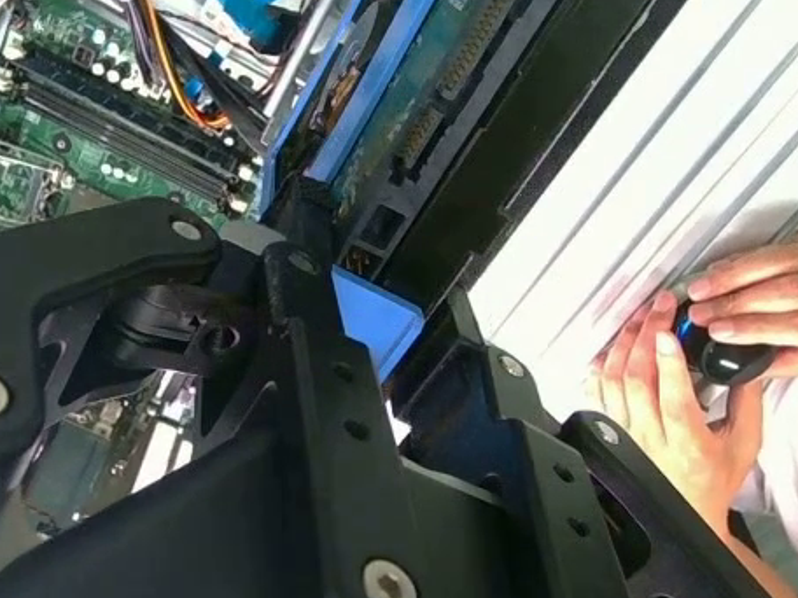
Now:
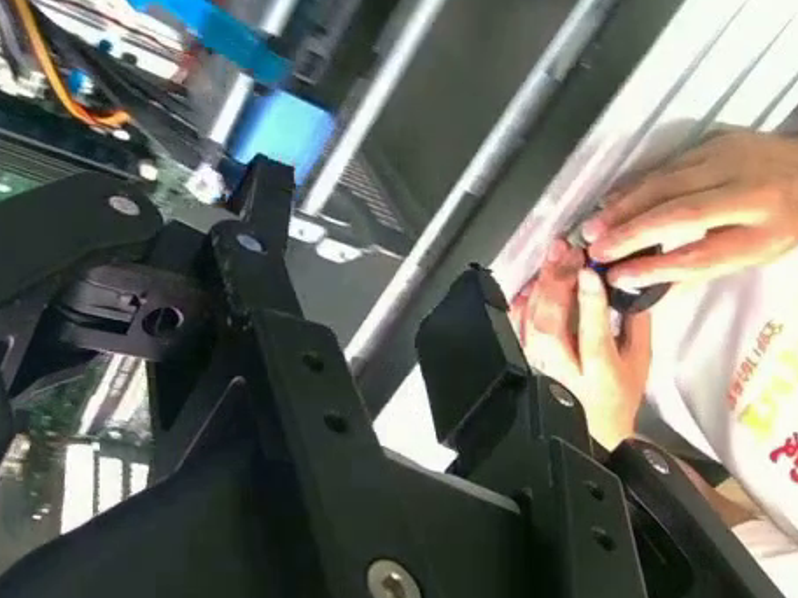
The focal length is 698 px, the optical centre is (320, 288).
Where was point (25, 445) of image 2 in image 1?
[116, 414]
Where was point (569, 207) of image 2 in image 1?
[662, 267]
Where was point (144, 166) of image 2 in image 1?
[242, 168]
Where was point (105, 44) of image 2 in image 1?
[216, 57]
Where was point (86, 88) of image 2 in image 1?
[199, 93]
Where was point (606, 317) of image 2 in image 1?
[686, 381]
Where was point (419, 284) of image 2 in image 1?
hidden
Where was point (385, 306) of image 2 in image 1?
hidden
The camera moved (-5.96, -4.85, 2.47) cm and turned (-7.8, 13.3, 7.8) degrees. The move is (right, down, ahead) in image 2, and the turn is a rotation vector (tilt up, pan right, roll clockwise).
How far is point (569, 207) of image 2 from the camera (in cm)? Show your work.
Match in image 1: (662, 267)
Lens distortion: small
Without the rotation = (662, 267) rotated by (7.8, -13.3, -7.8) degrees = (471, 143)
Shift in x = 471 − 569 = -98 px
Pixels from centre = 471 − 320 = 151 px
Depth = (focal length × move right − pixels from centre × move ahead) / shift = (698 × (-5.96) − 151 × 2.47) / (-98) = (-4160.08 − 372.97) / (-98) = -4533.05 / (-98) = 46.3 cm
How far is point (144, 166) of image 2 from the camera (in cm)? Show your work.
Match in image 1: (242, 168)
Lens distortion: small
Without the rotation = (242, 168) rotated by (7.8, -13.3, -7.8) degrees = (41, 81)
Shift in x = 41 − 144 = -103 px
Pixels from centre = 41 − 320 = -279 px
Depth = (focal length × move right − pixels from centre × move ahead) / shift = (698 × (-5.96) − (-279) × 2.47) / (-103) = (-4160.08 − (-689.13)) / (-103) = -3470.95 / (-103) = 33.7 cm
